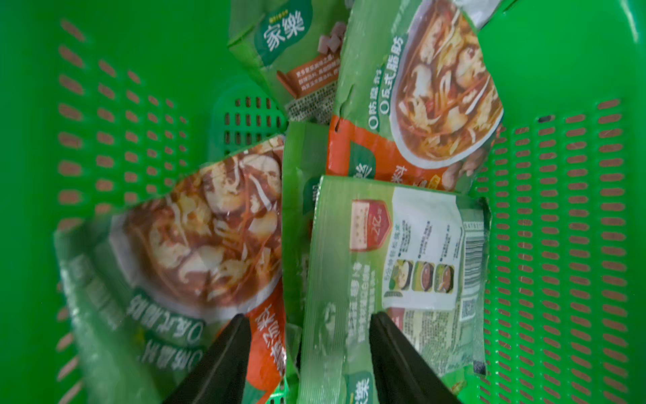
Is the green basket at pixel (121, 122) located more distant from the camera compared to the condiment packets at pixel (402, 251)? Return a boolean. false
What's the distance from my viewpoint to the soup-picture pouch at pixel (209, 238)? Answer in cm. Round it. 10 cm
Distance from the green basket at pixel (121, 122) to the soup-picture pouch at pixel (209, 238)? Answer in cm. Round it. 5 cm
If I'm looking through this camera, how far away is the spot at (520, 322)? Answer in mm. 153 mm
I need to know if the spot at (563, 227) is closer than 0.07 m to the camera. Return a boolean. false
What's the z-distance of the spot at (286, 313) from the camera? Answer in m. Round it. 0.11 m
